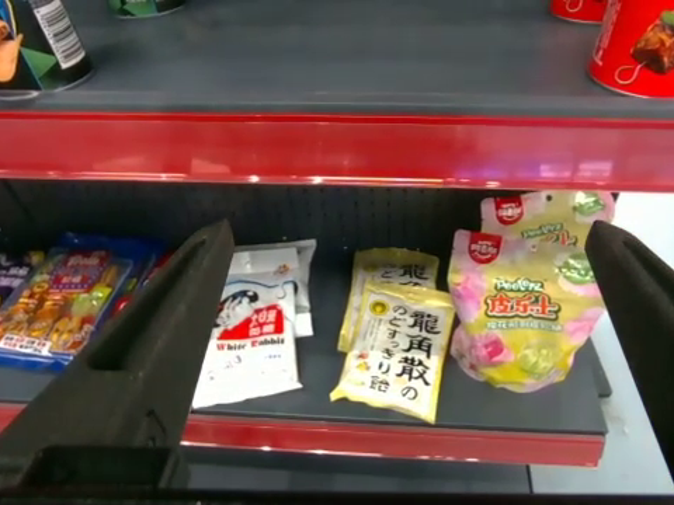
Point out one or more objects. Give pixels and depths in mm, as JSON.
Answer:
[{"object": "red can", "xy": [666, 41], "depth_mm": 229}]

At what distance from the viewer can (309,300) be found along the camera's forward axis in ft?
2.316

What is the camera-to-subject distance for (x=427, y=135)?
0.255m

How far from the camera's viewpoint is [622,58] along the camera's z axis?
0.246 m

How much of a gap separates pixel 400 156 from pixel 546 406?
451 millimetres

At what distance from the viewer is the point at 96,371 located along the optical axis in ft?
0.269

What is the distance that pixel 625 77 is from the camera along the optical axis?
0.250 metres

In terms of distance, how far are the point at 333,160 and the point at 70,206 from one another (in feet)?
2.199

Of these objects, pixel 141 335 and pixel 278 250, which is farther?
pixel 278 250

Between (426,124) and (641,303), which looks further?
(426,124)

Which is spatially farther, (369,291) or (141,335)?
(369,291)

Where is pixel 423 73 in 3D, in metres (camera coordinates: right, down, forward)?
(0.056, -0.115, 0.292)

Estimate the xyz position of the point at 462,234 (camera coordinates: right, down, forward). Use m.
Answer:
(0.144, -0.020, 0.515)

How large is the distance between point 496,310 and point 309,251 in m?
0.311

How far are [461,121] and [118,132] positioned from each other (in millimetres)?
198

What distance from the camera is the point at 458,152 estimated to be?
25.7cm

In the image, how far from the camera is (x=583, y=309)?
0.487 m

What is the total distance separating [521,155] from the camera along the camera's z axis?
253 millimetres
